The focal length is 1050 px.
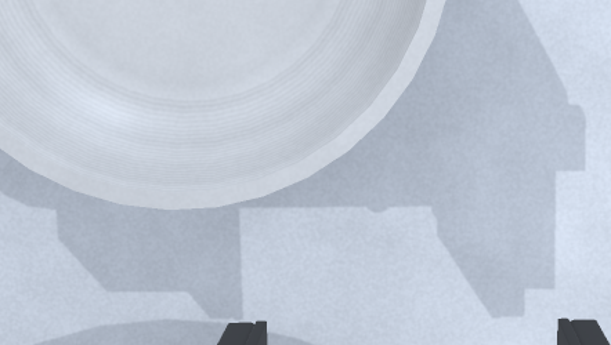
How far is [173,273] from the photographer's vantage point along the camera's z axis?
203 mm

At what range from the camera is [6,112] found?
7.27 inches

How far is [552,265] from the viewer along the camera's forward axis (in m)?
0.195

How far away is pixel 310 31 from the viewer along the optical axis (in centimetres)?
18.8

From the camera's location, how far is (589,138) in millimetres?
190

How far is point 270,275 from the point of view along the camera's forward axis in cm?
20.1

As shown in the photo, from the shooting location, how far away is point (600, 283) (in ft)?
0.639

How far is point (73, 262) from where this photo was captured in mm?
204

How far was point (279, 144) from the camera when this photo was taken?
18.3 cm
